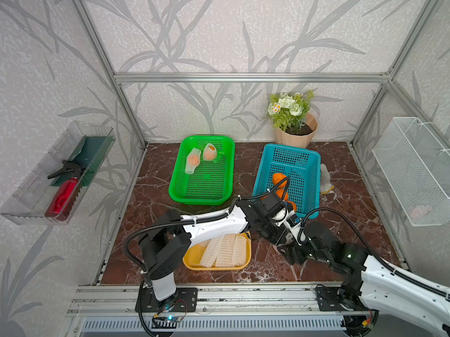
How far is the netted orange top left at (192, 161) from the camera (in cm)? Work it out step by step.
True size ≈ 13.2 cm
Opposite edges: (189, 174), (196, 148)
Size in pixels = sqrt((196 - 189)^2 + (174 - 148)^2) = 27 px
Focal length ≈ 220 px
Depth = focal length * true size / size in pixels = 220 * 13.2 / 27 = 107.6 cm
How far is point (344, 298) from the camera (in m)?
0.66
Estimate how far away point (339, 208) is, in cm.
98.0
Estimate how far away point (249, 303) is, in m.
0.75
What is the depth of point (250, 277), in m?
0.80
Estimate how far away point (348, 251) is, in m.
0.59
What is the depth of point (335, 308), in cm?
73.2
